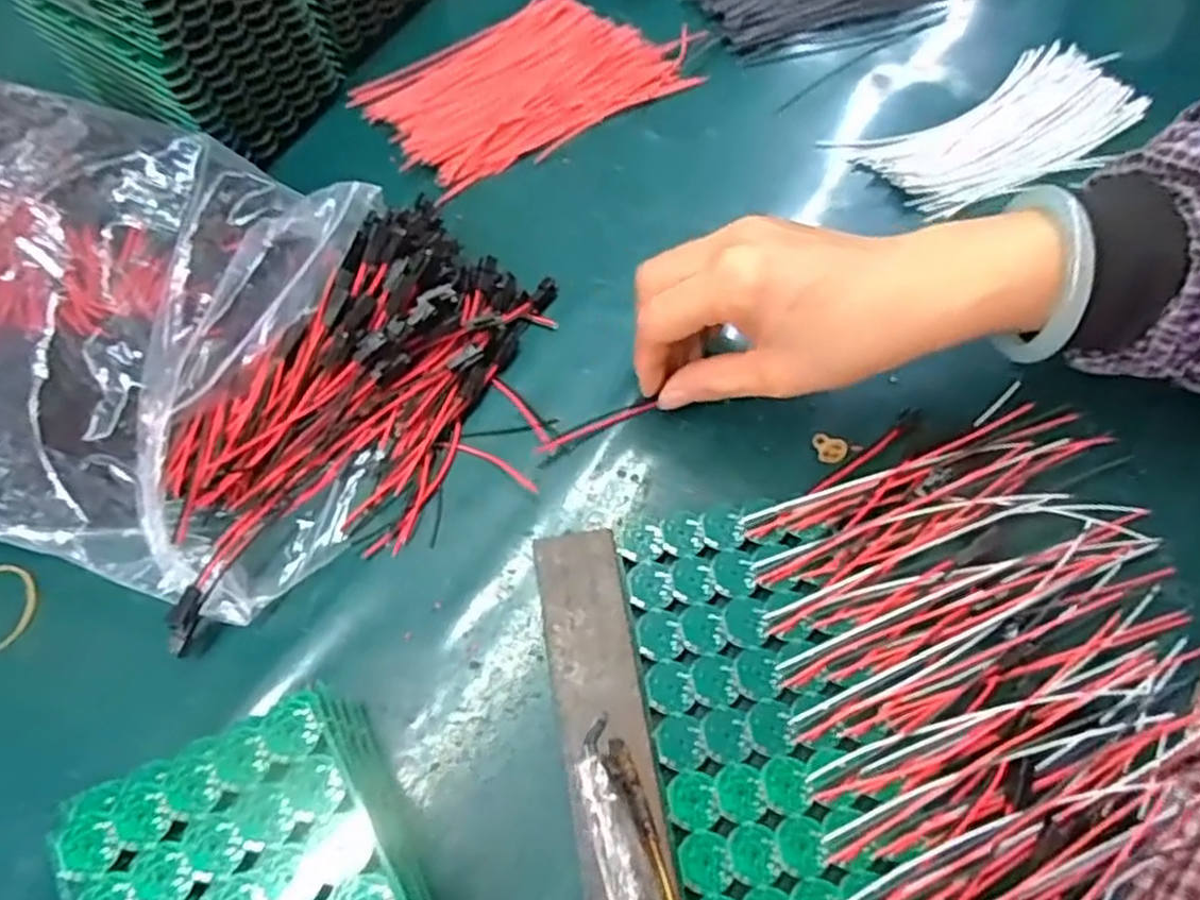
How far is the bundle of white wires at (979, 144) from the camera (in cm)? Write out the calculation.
Edges: (902, 199), (1124, 83)
True size ≈ 13.9 cm
Apparent size = sqrt((1124 - 902)^2 + (199 - 83)^2) = 250 px
Focal length ≈ 800 px
Distance from the camera = focal length * true size / apparent size = 800 * 13.9 / 250 = 44.5 cm
